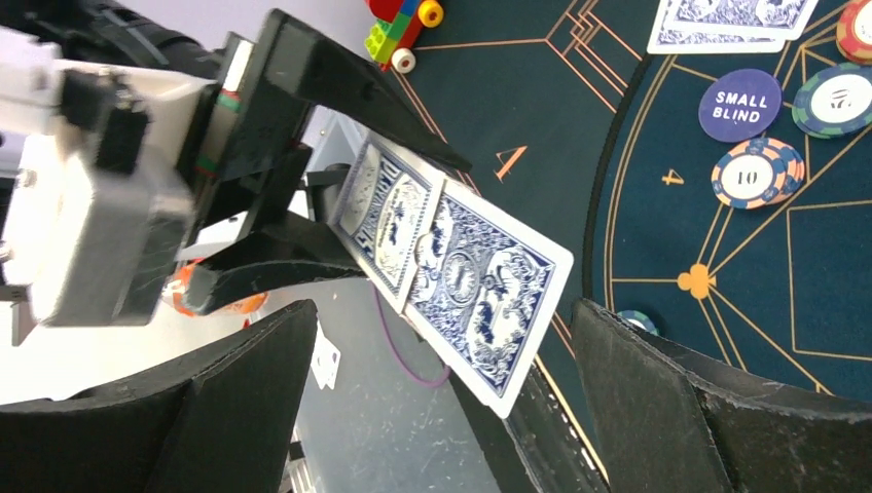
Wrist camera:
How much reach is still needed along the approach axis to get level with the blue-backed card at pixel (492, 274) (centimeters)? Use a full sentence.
Only counting the approach direction, the blue-backed card at pixel (492, 274) is forward of the fingertip plane by 2 cm.

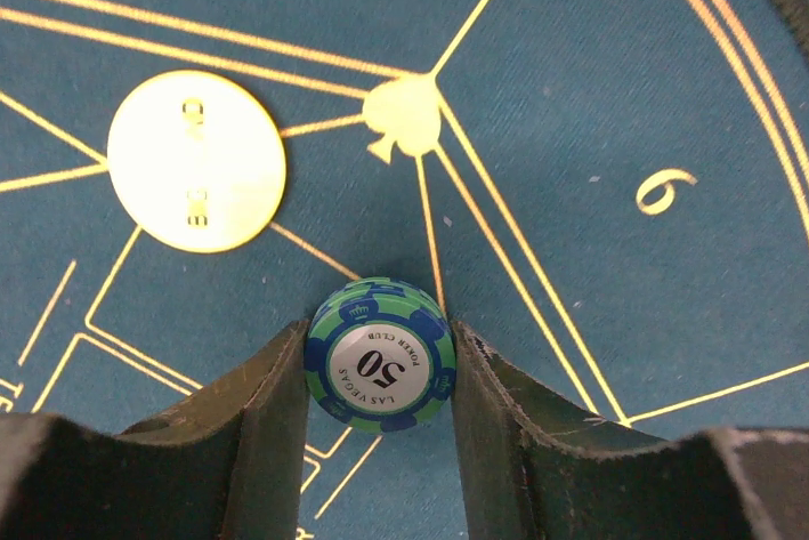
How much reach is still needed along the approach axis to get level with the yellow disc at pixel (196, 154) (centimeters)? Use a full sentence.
Only counting the approach direction, the yellow disc at pixel (196, 154) is forward of the fingertip plane by 3 cm.

